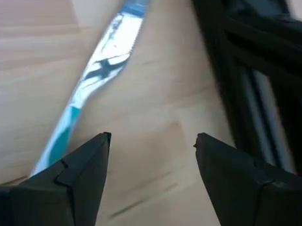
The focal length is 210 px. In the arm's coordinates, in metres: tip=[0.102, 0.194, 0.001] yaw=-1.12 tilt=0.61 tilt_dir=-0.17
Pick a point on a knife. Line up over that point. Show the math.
Knife: at (93, 80)
Where the gripper would land: (147, 142)
Gap right in the image ~ -0.032 m
Gap up in the image ~ 0.033 m
Image right, in the arm's axes = (cos(yaw), sin(yaw)) = (cos(-1.12), sin(-1.12)) = (0.436, -0.900)
Image up, in the arm's axes = (-sin(yaw), cos(yaw)) = (0.900, 0.436)
Move = gap right * image right + gap up * image up = -0.032 * (0.436, -0.900) + 0.033 * (0.900, 0.436) = (0.016, 0.043) m
Goal = tip + move = (0.102, 0.194) + (0.016, 0.043) = (0.118, 0.237) m
Length of the move = sqrt(0.016**2 + 0.043**2) = 0.046 m
Already lined up (within 0.02 m)? 0.046 >= 0.02, so no
